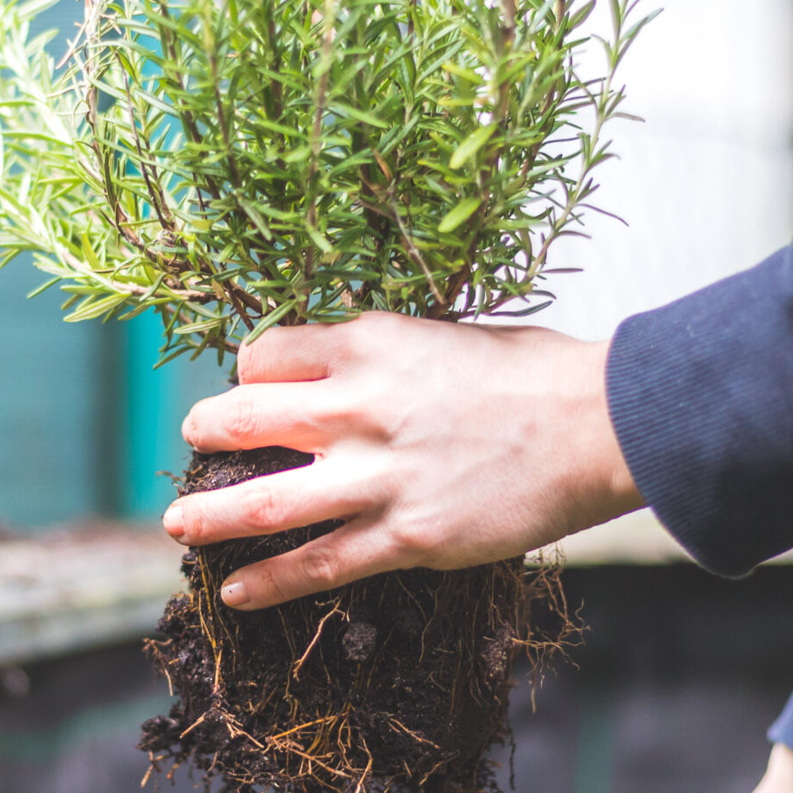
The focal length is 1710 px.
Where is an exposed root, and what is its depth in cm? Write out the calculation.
Pixel: (341, 695)
Edges: (149, 721), (572, 636)
Span in pixels = √((572 − 149)² + (721 − 636)²) = 431 px
Real span ≈ 14.6 cm
Distance from the camera = focal length × real span ÷ span in pixels = 1710 × 14.6 ÷ 431 = 57.9 cm
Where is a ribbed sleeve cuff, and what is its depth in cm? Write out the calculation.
Pixel: (732, 425)
Edges: (679, 301), (788, 548)
Span in pixels = √((788 − 679)² + (548 − 301)²) = 270 px
Real span ≈ 7.5 cm
Distance from the camera = focal length × real span ÷ span in pixels = 1710 × 7.5 ÷ 270 = 47.5 cm
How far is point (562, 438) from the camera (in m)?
0.496
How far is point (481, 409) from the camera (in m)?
0.501
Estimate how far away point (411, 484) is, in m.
0.503
